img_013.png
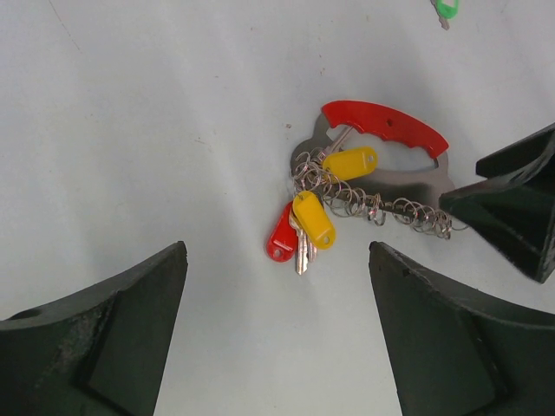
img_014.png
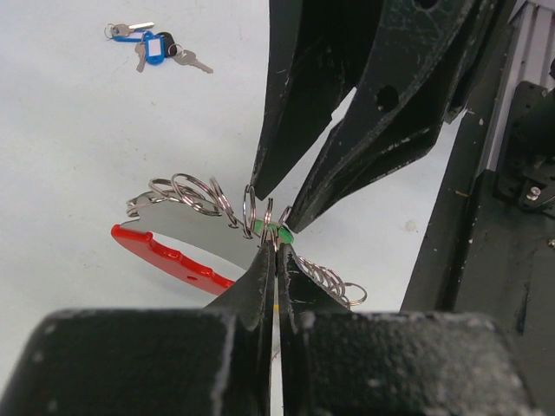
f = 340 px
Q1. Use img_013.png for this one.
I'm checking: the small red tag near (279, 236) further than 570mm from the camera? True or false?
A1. false

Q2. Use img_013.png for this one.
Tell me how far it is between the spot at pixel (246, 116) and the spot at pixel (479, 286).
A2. approximately 243mm

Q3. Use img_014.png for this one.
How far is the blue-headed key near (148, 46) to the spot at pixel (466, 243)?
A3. approximately 429mm

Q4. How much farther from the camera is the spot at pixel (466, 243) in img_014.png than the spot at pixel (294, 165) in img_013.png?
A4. 72mm

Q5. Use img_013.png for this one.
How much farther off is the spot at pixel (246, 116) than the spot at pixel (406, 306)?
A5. approximately 156mm

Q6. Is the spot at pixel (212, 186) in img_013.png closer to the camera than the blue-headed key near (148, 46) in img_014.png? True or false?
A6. true

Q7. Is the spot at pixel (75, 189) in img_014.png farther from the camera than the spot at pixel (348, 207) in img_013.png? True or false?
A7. true

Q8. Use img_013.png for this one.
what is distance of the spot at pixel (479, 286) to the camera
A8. approximately 288mm

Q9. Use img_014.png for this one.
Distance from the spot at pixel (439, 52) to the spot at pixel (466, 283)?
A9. approximately 279mm

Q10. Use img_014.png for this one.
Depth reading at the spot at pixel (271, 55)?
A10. approximately 139mm

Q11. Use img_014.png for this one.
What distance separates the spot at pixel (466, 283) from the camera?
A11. approximately 314mm

